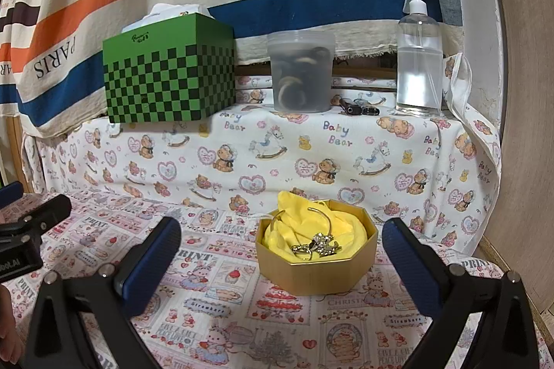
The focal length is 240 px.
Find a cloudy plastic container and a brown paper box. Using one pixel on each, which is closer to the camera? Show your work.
Cloudy plastic container: pixel (302, 55), depth: about 27.3 cm
Brown paper box: pixel (321, 277), depth: about 17.9 cm
Depths: 17.9 < 27.3
Answer: brown paper box
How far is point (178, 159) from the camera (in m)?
0.318
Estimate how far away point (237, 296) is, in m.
0.185
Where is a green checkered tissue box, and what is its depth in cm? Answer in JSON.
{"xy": [170, 69], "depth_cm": 25.6}
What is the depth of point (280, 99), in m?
0.303
